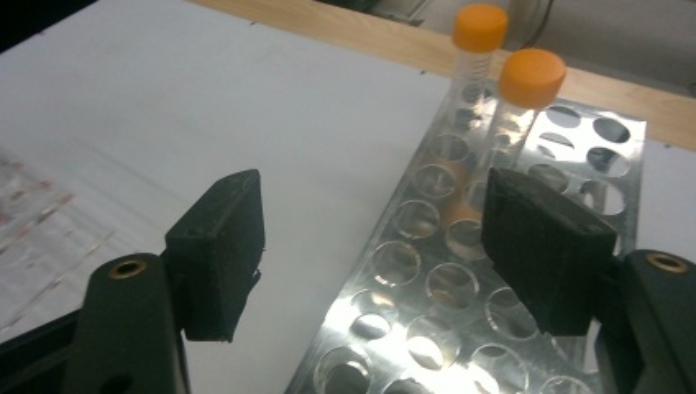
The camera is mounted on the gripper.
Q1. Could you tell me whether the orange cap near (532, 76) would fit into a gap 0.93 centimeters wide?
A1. no

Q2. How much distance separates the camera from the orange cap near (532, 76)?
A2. 12.2 centimeters

